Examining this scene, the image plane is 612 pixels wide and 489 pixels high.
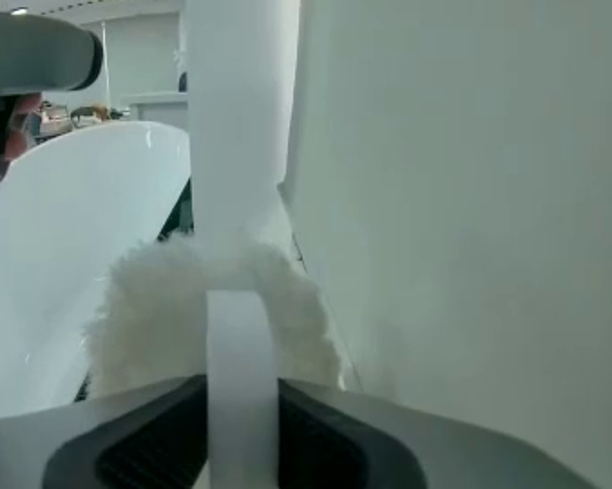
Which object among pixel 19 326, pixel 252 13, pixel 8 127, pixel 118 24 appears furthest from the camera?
pixel 118 24

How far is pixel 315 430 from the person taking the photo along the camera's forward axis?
76 mm

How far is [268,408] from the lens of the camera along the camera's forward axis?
0.09 metres

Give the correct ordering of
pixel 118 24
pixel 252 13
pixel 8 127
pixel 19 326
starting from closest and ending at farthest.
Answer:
1. pixel 8 127
2. pixel 252 13
3. pixel 19 326
4. pixel 118 24

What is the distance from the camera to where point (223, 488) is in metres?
0.08

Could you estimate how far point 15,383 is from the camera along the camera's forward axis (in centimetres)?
39.6

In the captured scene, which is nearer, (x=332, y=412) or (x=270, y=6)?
(x=332, y=412)

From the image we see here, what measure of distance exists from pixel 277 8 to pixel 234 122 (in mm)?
196

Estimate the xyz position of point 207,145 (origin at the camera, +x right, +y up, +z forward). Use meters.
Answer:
(-0.163, 0.169, 0.427)

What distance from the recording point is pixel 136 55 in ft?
10.58

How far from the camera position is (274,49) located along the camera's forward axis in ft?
1.24

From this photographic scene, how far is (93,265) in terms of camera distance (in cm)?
72.0

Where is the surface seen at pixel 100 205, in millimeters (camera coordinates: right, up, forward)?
(-681, 132, 748)

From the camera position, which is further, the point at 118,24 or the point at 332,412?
the point at 118,24

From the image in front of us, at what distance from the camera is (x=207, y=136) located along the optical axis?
1.375 feet

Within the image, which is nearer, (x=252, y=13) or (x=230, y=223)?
(x=252, y=13)

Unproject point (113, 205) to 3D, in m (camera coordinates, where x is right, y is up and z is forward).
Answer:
(-0.644, 0.133, 0.772)

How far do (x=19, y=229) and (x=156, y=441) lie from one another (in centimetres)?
89.5

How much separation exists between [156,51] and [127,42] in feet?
1.69

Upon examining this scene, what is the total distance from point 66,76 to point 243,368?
0.13 metres

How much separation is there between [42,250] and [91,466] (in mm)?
909

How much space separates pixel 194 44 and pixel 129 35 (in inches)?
186.37

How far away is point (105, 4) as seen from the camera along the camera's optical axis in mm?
2600
